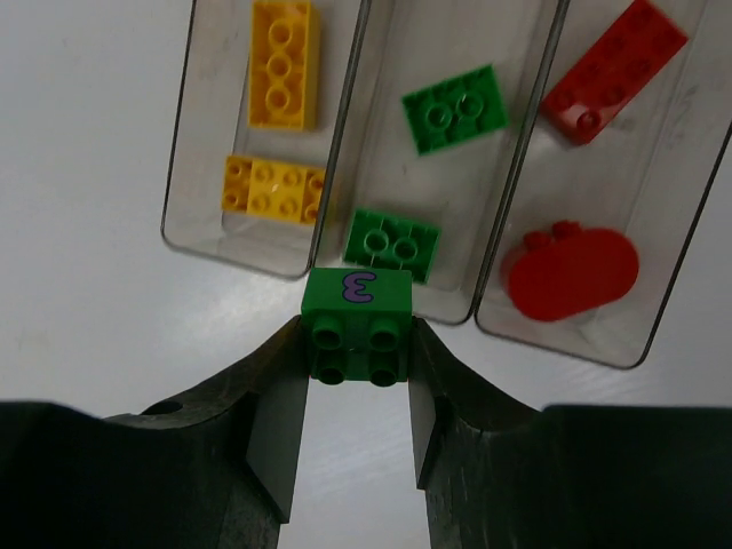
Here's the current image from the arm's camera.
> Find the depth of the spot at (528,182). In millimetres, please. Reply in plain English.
Looking through the camera, the spot at (528,182) is about 249 mm away.
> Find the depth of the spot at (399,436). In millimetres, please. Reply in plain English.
Looking through the camera, the spot at (399,436) is about 285 mm away.
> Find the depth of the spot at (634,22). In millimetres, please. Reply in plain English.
Looking through the camera, the spot at (634,22) is about 211 mm away.
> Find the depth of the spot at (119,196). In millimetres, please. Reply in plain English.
Looking through the camera, the spot at (119,196) is about 284 mm away.
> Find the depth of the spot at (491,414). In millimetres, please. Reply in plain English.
Looking through the camera, the spot at (491,414) is about 73 mm away.
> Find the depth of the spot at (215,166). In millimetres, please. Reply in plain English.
Looking through the camera, the spot at (215,166) is about 272 mm away.
